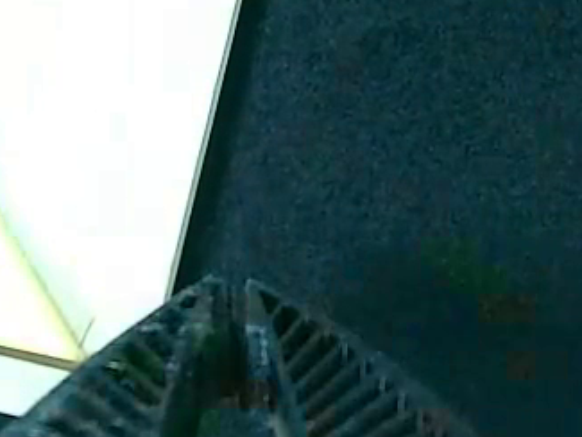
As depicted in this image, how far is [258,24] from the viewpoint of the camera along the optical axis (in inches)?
6.96

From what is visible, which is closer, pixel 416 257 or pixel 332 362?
pixel 332 362

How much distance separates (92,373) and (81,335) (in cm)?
5.3

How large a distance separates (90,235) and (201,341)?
55mm

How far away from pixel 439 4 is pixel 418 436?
4.38 inches

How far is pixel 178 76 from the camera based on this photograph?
17.1 cm

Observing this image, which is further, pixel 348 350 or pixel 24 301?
pixel 24 301

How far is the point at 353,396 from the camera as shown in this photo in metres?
0.11

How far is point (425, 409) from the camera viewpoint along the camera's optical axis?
0.338 feet

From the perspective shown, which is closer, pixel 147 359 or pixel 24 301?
pixel 147 359

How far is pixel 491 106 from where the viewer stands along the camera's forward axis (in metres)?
0.18

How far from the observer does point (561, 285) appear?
170mm

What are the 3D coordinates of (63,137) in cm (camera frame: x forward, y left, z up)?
(16.8, 4.7, 1.7)

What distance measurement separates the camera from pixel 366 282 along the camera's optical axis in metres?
0.17

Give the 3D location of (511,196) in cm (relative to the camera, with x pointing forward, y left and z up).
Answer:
(17.3, -4.7, 0.5)

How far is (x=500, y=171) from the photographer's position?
0.17 meters

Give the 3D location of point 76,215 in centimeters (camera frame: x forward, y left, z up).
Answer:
(16.5, 4.3, 0.1)

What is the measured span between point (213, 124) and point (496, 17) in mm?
68

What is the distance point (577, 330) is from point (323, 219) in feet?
0.19

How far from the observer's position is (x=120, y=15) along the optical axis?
17.3 centimetres

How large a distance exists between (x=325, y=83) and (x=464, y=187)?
0.123 ft
